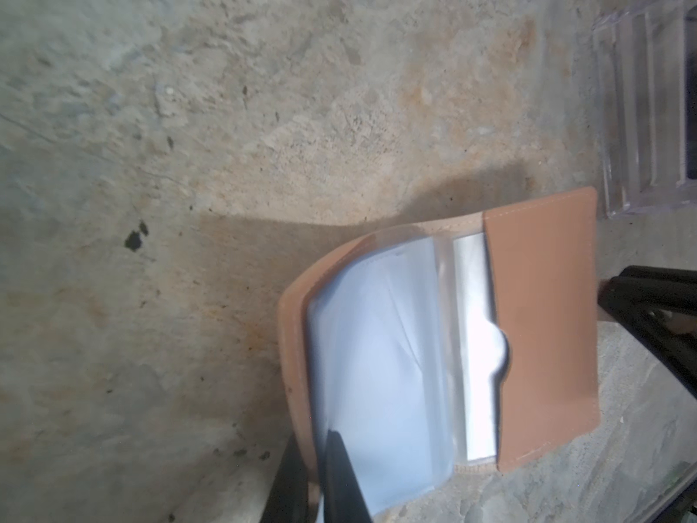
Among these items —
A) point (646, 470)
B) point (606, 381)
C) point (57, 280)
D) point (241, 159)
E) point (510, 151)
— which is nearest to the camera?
point (57, 280)

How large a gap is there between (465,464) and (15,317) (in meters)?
0.172

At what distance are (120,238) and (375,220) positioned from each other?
0.264ft

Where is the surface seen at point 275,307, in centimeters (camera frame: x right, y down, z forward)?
(-2.4, 1.4, 9.2)

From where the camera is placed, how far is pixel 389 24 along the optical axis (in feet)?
0.358

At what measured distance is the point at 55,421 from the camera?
6.3 centimetres

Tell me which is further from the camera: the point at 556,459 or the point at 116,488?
the point at 556,459

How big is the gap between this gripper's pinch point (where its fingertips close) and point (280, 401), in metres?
0.016

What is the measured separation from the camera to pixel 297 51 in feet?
0.300

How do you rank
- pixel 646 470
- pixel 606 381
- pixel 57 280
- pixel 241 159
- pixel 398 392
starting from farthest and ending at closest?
pixel 646 470 > pixel 606 381 > pixel 398 392 > pixel 241 159 > pixel 57 280

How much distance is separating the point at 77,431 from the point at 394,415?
97 mm

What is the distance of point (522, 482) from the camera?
0.180 m

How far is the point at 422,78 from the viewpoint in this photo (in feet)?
0.389

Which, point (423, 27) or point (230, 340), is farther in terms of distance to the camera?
point (423, 27)

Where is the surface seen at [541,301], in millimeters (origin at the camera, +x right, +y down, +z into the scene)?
(83, 17, 138)

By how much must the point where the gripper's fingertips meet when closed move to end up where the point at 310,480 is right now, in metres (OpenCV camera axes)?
(0.001, -0.002, -0.020)

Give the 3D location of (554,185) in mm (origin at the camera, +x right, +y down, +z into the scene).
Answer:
(108, -37, 172)

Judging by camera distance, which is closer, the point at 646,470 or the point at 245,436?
the point at 245,436

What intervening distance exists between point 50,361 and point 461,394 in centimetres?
14.2

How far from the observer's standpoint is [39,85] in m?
0.060

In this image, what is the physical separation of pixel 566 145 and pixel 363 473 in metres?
0.183

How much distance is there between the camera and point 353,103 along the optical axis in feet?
0.338

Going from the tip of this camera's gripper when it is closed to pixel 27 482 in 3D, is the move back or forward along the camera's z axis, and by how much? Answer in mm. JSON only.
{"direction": "back", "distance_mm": 32}

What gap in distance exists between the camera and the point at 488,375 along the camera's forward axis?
5.26 inches

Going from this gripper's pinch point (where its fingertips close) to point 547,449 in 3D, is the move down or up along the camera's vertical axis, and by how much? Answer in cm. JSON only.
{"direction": "down", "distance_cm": 3.3}

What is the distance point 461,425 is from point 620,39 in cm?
22.0

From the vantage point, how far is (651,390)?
0.274 meters
